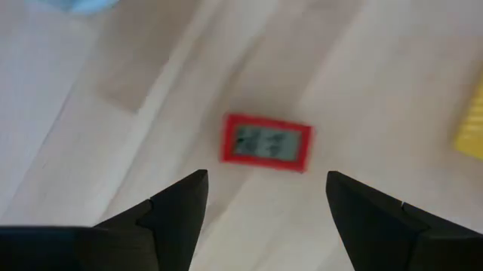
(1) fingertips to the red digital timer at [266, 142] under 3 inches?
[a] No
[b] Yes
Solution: [b] Yes
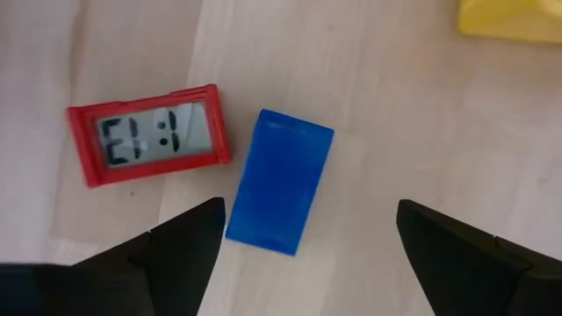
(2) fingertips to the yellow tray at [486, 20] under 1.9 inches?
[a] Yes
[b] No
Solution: [b] No
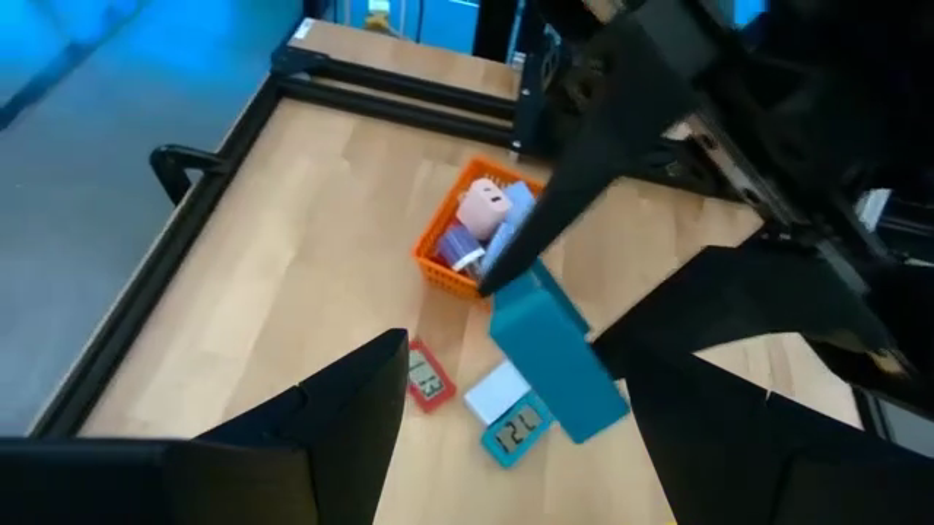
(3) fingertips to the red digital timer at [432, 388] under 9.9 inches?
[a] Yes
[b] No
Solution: [b] No
